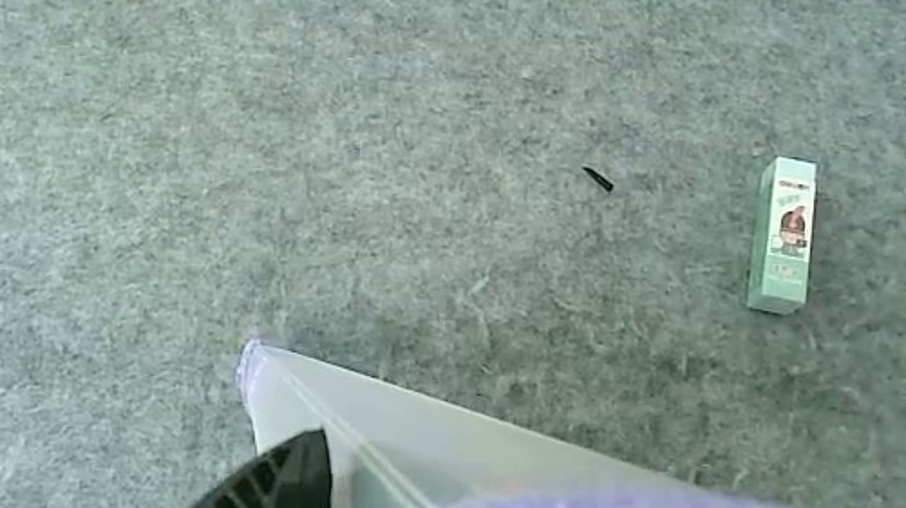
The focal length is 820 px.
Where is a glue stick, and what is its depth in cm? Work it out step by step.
Pixel: (783, 235)
Endpoints: (775, 314), (790, 159)
Span in pixels = sqrt((790 - 775)^2 + (314 - 159)^2) = 156 px
True span: about 5.3 cm
Distance from the camera = focal length * true span / span in pixels = 820 * 5.3 / 156 = 27.9 cm
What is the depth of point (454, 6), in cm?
27.9
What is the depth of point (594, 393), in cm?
27.7
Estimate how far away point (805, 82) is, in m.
0.287
